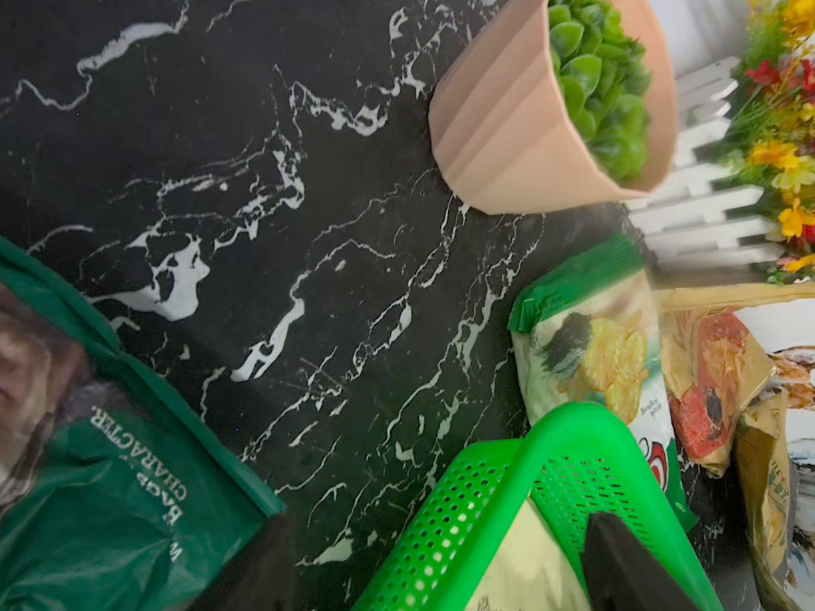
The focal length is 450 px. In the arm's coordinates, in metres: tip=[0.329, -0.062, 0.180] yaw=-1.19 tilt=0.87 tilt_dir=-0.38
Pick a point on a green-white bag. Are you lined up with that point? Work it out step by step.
Green-white bag: pixel (35, 500)
Going straight down, the gripper lands at: (230, 424)
Offset right in the picture ≈ -0.071 m
Offset up in the picture ≈ -0.013 m
Picture right, in the arm's axes = (cos(yaw), sin(yaw)) = (cos(-1.19), sin(-1.19)) = (0.372, -0.928)
Picture up, in the arm's axes = (-sin(yaw), cos(yaw)) = (0.928, 0.372)
Move = offset right × picture right + offset up × picture up = -0.071 × (0.372, -0.928) + (-0.013) × (0.928, 0.372) = (-0.038, 0.061) m
Goal = tip + move = (0.329, -0.062) + (-0.038, 0.061) = (0.291, -0.001) m
Distance to move = √((-0.038)² + 0.061²) = 0.072 m
Lined up (within 0.02 m)? 0.072 ≥ 0.02, so no
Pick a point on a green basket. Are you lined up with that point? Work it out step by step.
Green basket: pixel (578, 464)
Going straight down, the gripper lands at: (230, 424)
Offset right in the picture ≈ 0.196 m
Offset up in the picture ≈ -0.036 m
Picture right, in the arm's axes = (cos(yaw), sin(yaw)) = (cos(-1.19), sin(-1.19)) = (0.372, -0.928)
Picture up, in the arm's axes = (-sin(yaw), cos(yaw)) = (0.928, 0.372)
Move = offset right × picture right + offset up × picture up = 0.196 × (0.372, -0.928) + (-0.036) × (0.928, 0.372) = (0.040, -0.195) m
Goal = tip + move = (0.329, -0.062) + (0.040, -0.195) = (0.369, -0.257) m
Distance to move = √(0.040² + (-0.195)²) = 0.199 m
Lined up (within 0.02 m)? 0.199 ≥ 0.02, so no
